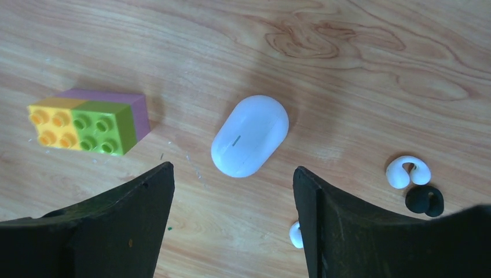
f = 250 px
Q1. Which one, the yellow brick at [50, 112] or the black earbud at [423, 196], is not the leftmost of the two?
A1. the black earbud

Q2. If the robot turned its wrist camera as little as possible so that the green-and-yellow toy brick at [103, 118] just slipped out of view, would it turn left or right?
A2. right

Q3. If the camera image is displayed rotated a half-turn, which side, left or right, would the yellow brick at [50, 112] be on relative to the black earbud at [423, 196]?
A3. right

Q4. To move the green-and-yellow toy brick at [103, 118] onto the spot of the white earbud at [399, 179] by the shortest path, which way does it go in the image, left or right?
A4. right

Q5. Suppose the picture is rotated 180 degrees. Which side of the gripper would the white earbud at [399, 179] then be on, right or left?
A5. left

